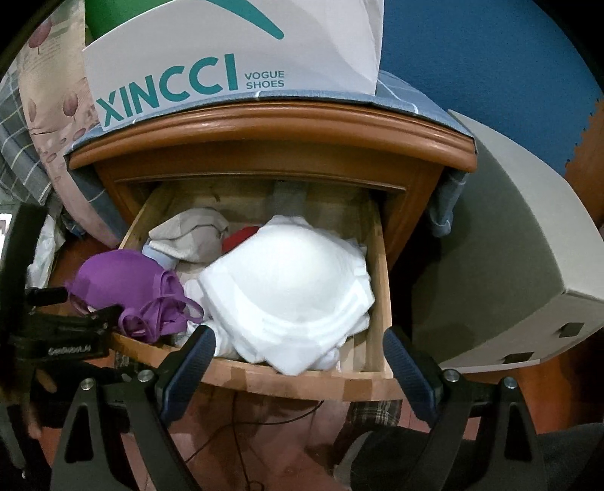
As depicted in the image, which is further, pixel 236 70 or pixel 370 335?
pixel 370 335

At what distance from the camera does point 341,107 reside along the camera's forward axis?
0.14 m

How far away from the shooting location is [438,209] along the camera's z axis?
24.3cm

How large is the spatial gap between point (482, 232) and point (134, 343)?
0.45 metres

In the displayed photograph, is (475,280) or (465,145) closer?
(465,145)

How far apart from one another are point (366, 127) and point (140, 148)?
19.9 centimetres

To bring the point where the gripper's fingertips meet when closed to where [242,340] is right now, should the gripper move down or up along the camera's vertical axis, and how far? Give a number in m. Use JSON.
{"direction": "down", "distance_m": 0.035}

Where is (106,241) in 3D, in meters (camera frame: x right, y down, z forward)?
(-0.633, -0.060, 0.566)

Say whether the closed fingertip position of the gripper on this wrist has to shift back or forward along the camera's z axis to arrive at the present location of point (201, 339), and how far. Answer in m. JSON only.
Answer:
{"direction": "back", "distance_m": 0.037}

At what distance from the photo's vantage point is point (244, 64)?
0.427 feet

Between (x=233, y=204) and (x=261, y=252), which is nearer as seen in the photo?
(x=261, y=252)

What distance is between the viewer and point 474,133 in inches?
9.82

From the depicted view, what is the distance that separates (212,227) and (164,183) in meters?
0.16

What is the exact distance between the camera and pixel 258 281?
0.20 meters

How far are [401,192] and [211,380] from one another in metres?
0.25

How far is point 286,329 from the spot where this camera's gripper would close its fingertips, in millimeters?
76

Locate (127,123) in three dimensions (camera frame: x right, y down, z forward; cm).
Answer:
(-17.4, -13.8, 15.5)

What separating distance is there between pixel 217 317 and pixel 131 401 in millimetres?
152

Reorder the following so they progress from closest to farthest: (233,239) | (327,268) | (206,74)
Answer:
(206,74), (327,268), (233,239)

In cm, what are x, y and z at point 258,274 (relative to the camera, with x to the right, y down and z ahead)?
(-3.6, 1.3, 20.5)

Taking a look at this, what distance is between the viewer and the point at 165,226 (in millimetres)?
268

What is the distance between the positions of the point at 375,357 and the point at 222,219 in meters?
0.25

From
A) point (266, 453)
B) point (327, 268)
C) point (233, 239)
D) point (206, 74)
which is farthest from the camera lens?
point (266, 453)

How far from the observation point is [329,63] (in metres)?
0.13

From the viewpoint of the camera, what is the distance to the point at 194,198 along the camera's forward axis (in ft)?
1.21

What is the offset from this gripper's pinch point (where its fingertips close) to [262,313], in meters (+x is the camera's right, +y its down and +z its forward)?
(-0.033, 0.011, 0.069)

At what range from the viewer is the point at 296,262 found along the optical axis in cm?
21.0
